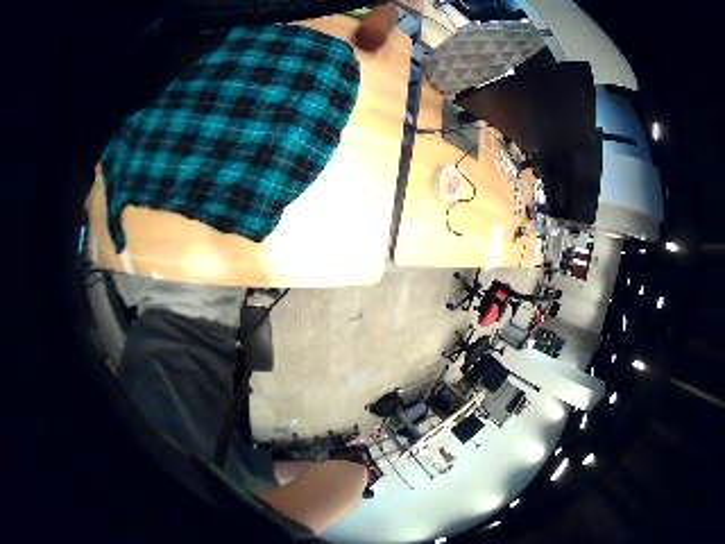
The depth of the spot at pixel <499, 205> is 737 millimeters.
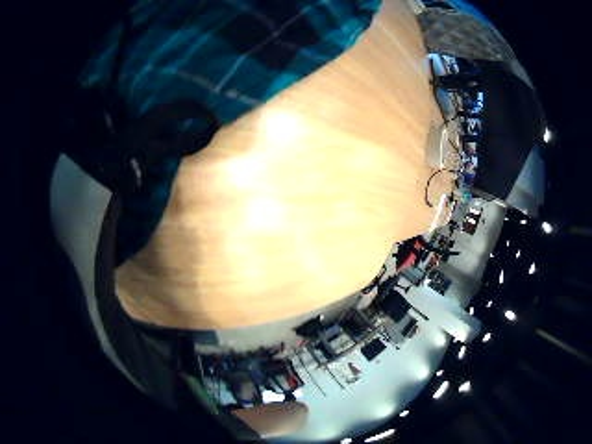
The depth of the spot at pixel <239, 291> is 91 millimeters.
